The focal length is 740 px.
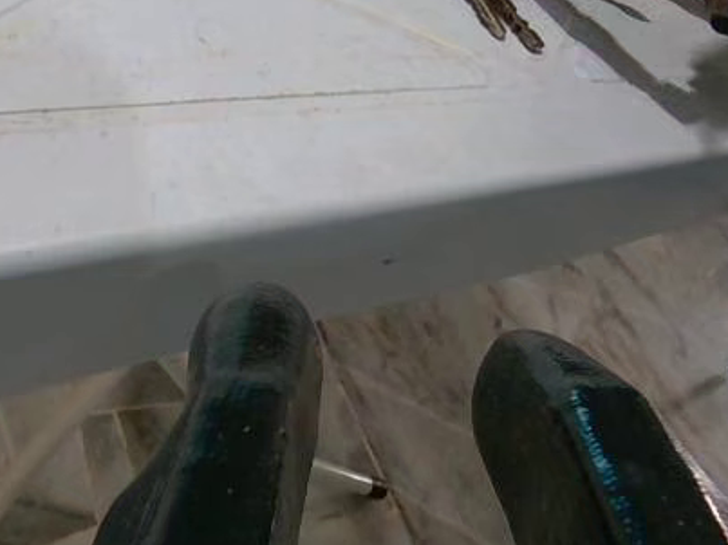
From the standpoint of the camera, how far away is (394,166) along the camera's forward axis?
16.0cm

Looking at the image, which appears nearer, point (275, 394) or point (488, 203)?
point (275, 394)

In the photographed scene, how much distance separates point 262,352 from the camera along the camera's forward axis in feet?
0.273

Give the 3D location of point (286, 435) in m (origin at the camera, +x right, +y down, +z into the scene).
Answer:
(-0.007, 0.015, 0.068)

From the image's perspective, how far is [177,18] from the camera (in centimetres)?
16.8

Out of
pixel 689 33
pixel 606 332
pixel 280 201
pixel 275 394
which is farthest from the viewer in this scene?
pixel 606 332

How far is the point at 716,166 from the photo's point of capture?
22.2 centimetres

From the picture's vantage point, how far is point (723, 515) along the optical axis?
0.061 metres

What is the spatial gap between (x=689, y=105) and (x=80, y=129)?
18.1cm

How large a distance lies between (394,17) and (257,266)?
3.86 inches

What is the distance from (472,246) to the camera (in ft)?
0.583

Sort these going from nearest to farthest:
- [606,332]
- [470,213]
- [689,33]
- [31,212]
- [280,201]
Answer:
1. [31,212]
2. [280,201]
3. [470,213]
4. [689,33]
5. [606,332]

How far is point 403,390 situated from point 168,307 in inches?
35.07

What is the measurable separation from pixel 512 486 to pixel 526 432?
0.038 ft

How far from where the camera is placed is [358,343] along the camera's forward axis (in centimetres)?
102.6

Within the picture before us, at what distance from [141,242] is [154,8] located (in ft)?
0.233

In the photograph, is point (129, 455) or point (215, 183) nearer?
point (215, 183)

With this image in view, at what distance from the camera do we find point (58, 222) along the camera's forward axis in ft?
0.393

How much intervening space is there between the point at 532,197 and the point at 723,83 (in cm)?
11.6

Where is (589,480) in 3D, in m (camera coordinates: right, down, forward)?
(0.020, 0.019, 0.065)

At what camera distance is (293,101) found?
0.532ft

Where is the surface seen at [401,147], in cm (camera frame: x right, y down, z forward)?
(0.8, -2.8, 16.6)

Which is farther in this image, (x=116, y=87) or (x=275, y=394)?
(x=116, y=87)
